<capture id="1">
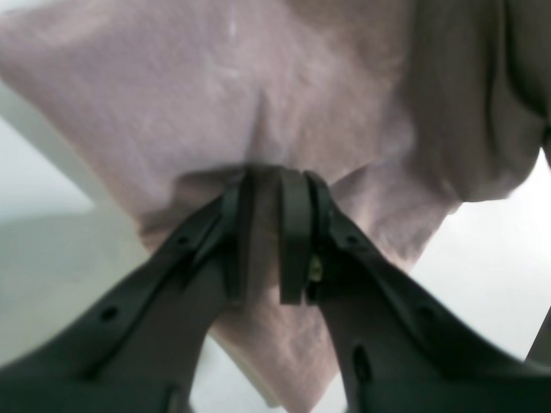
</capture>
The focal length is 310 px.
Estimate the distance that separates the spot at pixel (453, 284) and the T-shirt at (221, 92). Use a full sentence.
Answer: The segment joining the spot at pixel (453, 284) and the T-shirt at (221, 92) has a length of 7.2 in.
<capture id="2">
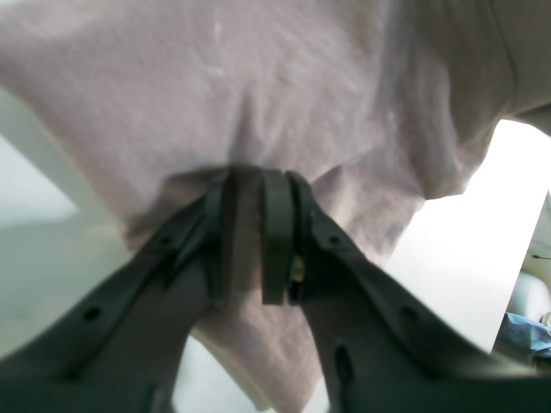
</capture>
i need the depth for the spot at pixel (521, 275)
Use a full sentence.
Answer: Seen from the camera, the spot at pixel (521, 275) lies at a depth of 53.1 in.
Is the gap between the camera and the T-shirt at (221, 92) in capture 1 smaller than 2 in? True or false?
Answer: False
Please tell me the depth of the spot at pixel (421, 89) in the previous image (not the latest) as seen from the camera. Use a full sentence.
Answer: Relative to the camera, the spot at pixel (421, 89) in the previous image (not the latest) sits at a depth of 6.5 in.
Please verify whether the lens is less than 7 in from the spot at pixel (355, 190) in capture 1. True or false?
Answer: True
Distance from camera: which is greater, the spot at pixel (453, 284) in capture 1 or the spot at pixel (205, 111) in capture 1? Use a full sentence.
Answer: For the spot at pixel (453, 284) in capture 1 versus the spot at pixel (205, 111) in capture 1, the deeper object is the spot at pixel (453, 284) in capture 1.
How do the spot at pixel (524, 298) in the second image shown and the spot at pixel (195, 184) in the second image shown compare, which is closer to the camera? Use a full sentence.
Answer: Between the spot at pixel (524, 298) in the second image shown and the spot at pixel (195, 184) in the second image shown, the one more in the foreground is the spot at pixel (195, 184) in the second image shown.
